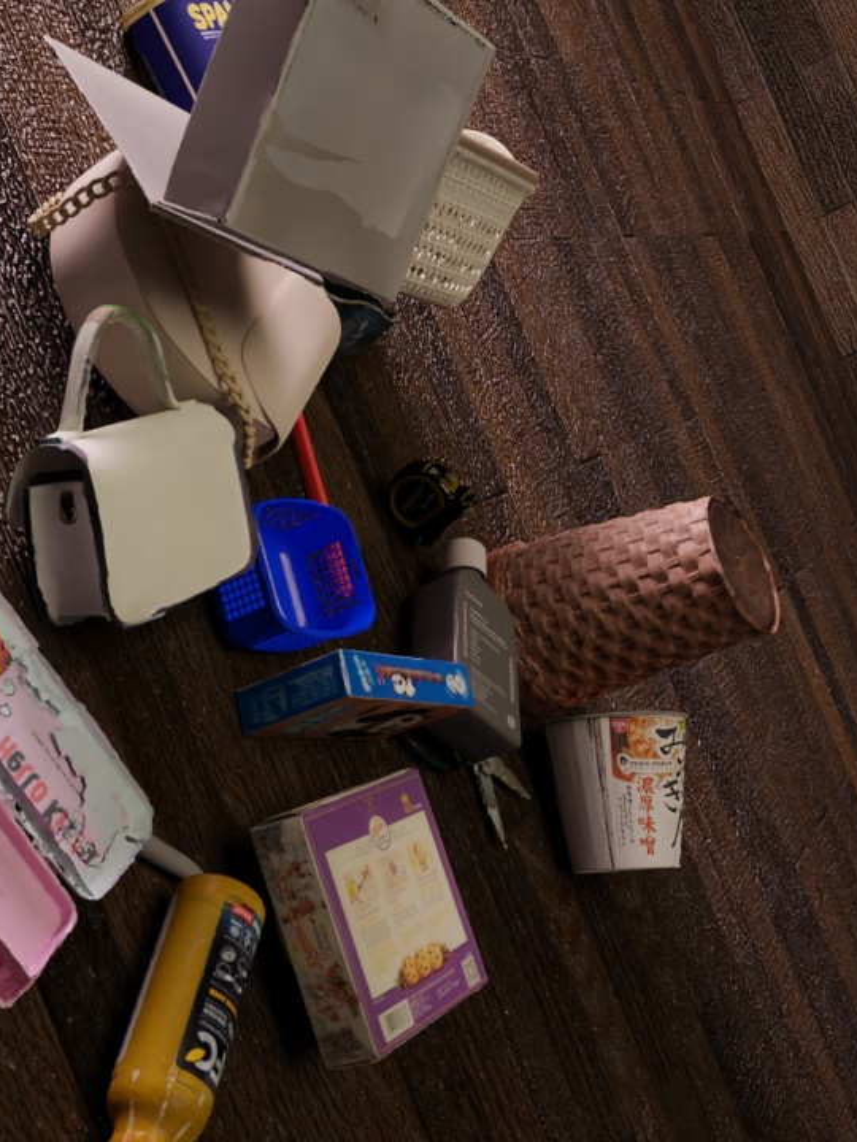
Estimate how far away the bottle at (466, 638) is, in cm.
111.6
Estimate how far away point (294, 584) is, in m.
0.933
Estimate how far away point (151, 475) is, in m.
0.808
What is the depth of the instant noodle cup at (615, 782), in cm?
119.8
